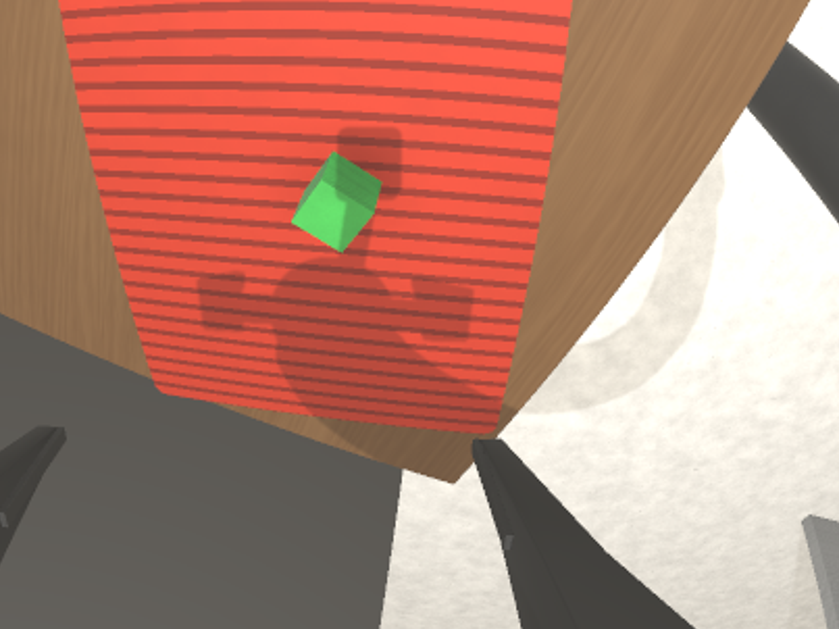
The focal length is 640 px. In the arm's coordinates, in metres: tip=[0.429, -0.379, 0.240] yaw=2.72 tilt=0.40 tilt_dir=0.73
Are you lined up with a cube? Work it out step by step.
Cube: pixel (338, 203)
Going straight down, the gripper lands at: (393, 46)
Gap right in the image ≈ -0.026 m
Gap up in the image ≈ -0.095 m
Image right, in the arm's axes = (cos(yaw), sin(yaw)) = (cos(2.72), sin(2.72)) = (-0.912, 0.409)
Image up, in the arm's axes = (-sin(yaw), cos(yaw)) = (-0.409, -0.912)
Move = gap right × image right + gap up × image up = -0.026 × (-0.912, 0.409) + (-0.095) × (-0.409, -0.912) = (0.063, 0.076) m
Goal = tip + move = (0.429, -0.379) + (0.063, 0.076) = (0.492, -0.303) m
Distance to move = √(0.063² + 0.076²) = 0.099 m
Lined up (within 0.02 m)? 0.099 ≥ 0.02, so no
